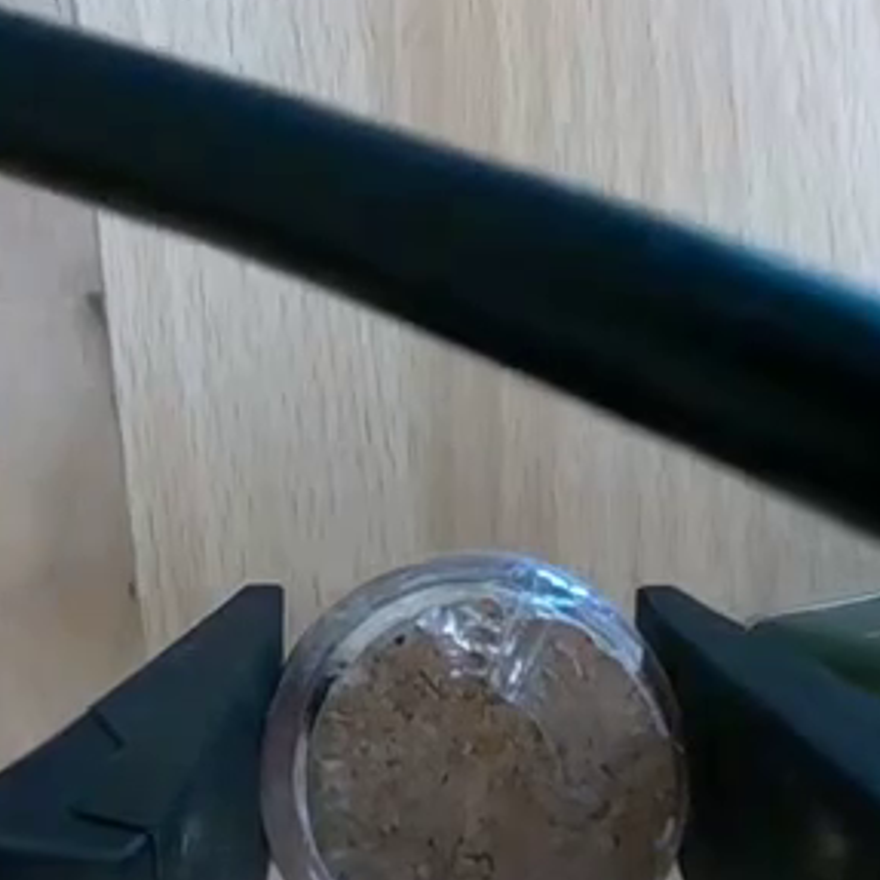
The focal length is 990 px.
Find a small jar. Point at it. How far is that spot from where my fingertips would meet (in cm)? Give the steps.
Where the fingertips would meet: pixel (469, 628), depth ≈ 10.9 cm
Small jar: pixel (470, 734), depth ≈ 8.3 cm
Ahead = object depth - fingertip depth = 8.3 - 10.9 = -2.6 cm
Right of the fingertips ≈ -0.2 cm
Down from the fingertips ≈ 0.4 cm
Distance = √(ahead² + right² + down²) = √((-2.6)² + (-0.2)² + 0.4²) = 2.6 cm
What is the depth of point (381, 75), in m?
0.145
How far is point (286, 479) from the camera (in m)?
0.141
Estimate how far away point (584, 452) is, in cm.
14.8
